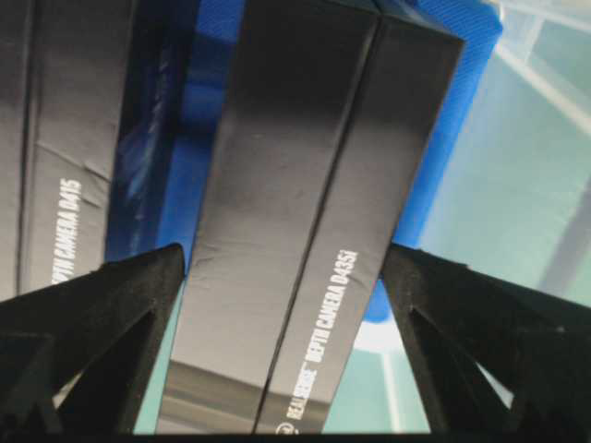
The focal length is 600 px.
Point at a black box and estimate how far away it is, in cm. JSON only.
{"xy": [411, 66], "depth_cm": 14.0}
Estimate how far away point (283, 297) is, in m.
0.171
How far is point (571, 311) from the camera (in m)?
0.102
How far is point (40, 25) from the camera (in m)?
0.146
